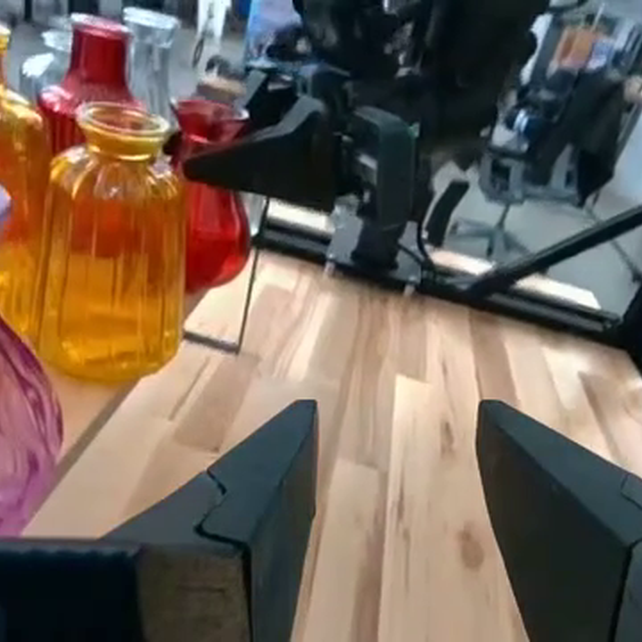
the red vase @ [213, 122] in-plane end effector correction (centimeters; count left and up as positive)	(8.7, 5.3)
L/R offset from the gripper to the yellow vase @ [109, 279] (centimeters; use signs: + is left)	11.0
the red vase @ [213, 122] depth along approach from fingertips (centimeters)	23.6
